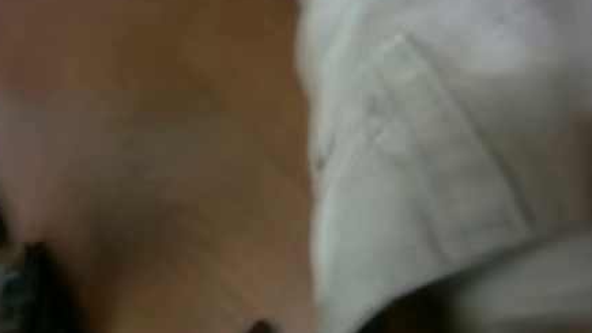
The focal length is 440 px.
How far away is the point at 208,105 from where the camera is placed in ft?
1.079

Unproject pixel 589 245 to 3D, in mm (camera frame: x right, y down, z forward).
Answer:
(112, 30, 164)

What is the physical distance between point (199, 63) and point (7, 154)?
0.416m

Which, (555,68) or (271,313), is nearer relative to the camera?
(555,68)

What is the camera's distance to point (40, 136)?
1.733 feet

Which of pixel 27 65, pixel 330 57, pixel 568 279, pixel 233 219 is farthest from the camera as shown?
pixel 27 65

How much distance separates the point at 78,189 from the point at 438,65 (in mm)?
401

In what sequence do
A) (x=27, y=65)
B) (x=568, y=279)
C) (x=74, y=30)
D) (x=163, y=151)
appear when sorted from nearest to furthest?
1. (x=568, y=279)
2. (x=163, y=151)
3. (x=74, y=30)
4. (x=27, y=65)

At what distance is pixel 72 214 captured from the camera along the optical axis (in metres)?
0.467

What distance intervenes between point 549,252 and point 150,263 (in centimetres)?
30.5

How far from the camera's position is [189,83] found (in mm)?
346

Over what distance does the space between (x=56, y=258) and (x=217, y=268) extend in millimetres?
273

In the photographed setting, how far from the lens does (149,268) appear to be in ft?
1.228

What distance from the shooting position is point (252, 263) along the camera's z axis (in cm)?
29.6

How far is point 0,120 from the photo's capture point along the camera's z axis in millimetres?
621

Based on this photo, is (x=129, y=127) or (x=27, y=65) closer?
(x=129, y=127)

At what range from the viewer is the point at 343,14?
0.232 m

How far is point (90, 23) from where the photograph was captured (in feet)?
1.491

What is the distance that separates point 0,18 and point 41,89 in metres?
0.190

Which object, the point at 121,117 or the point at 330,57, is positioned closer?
the point at 330,57

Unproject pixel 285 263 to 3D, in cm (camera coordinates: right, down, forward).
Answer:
(-0.7, 6.1, 27.7)

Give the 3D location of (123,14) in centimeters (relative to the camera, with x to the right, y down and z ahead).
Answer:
(-16.0, -14.1, 41.4)

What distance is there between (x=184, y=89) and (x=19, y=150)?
0.351 metres
